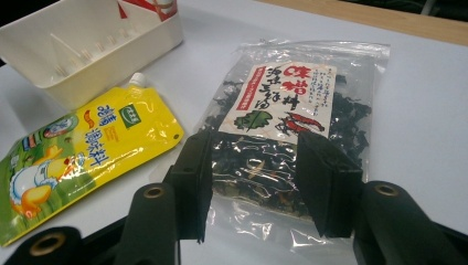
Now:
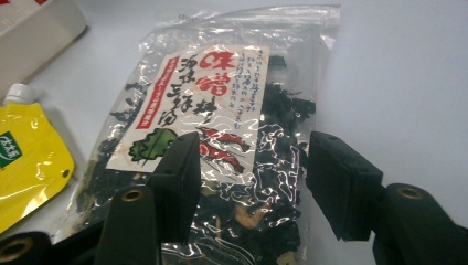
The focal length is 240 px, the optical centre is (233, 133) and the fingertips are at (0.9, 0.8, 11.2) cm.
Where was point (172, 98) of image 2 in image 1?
[264, 93]
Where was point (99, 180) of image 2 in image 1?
[215, 137]
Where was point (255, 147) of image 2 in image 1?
[328, 129]
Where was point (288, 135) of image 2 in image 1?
[351, 125]
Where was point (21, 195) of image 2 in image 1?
[143, 148]
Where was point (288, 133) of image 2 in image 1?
[351, 123]
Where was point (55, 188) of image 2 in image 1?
[168, 145]
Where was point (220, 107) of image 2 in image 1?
[301, 102]
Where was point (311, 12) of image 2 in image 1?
[367, 48]
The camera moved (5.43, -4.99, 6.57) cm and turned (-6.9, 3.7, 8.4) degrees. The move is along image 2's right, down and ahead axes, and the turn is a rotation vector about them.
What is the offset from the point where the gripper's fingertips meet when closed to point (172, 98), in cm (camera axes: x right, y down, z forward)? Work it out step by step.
Match in image 1: (264, 93)
Lens distortion: small
Without the rotation = (264, 93) rotated by (6.9, -3.7, -8.4) degrees = (241, 60)
Disparity in x = 241 - 172 = 69 px
Pixels from centre = 241 - 233 = 8 px
Depth = (focal length × move right - pixels from centre × move ahead) / disparity = (240 × 5.43 - 8 × 6.57) / 69 = (1303.2 - 52.56) / 69 = 1250.64 / 69 = 18.1 cm
Right of the camera = (x - centre x) × depth / focal length = (172 - 233) × 18.1 / 240 = -4.6 cm
Down from the camera = (y - centre y) × depth / focal length = (98 - 133) × 18.1 / 240 = -2.6 cm
From the fingertips = (right, down, depth) - fingertips = (-4.6, -2.6, 18.1) - (0.9, 0.8, 11.2) = (-5.5, -3.4, 6.9) cm
Between the fingers? no
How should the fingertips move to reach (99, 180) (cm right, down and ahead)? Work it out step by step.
Match in image 1: (215, 137)
Lens distortion: small
Without the rotation = (215, 137) rotated by (6.9, -3.7, -8.4) degrees = (198, 112)
Disparity in x = 198 - 99 = 99 px
Pixels from centre = 198 - 233 = -35 px
Depth = (focal length × move right - pixels from centre × move ahead) / disparity = (240 × 5.43 - (-35) × 6.57) / 99 = (1303.2 - (-229.95)) / 99 = 1533.15 / 99 = 15.5 cm
Right of the camera = (x - centre x) × depth / focal length = (99 - 233) × 15.5 / 240 = -8.7 cm
Down from the camera = (y - centre y) × depth / focal length = (180 - 133) × 15.5 / 240 = 3.0 cm
From the fingertips = (right, down, depth) - fingertips = (-8.7, 3.0, 15.5) - (0.9, 0.8, 11.2) = (-9.6, 2.2, 4.3) cm
Between the fingers? no
